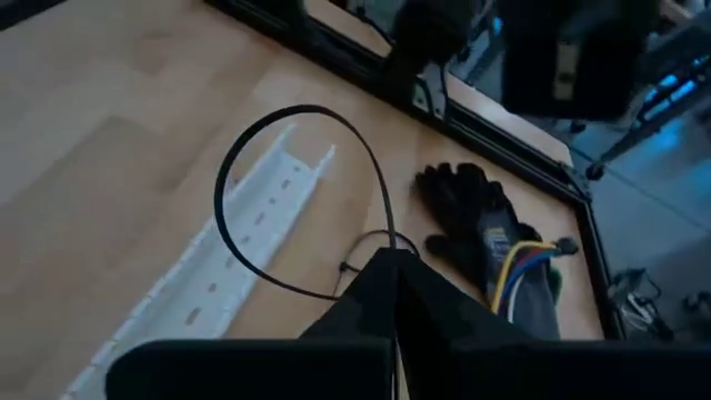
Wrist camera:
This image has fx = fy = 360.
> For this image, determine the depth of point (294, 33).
Roughly 48.4 centimeters.
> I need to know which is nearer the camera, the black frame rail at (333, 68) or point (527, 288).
Point (527, 288) sits closer.
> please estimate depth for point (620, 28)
I'd estimate 16.2 centimeters.
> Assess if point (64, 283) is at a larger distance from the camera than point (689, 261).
no
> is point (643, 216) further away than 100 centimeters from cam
yes
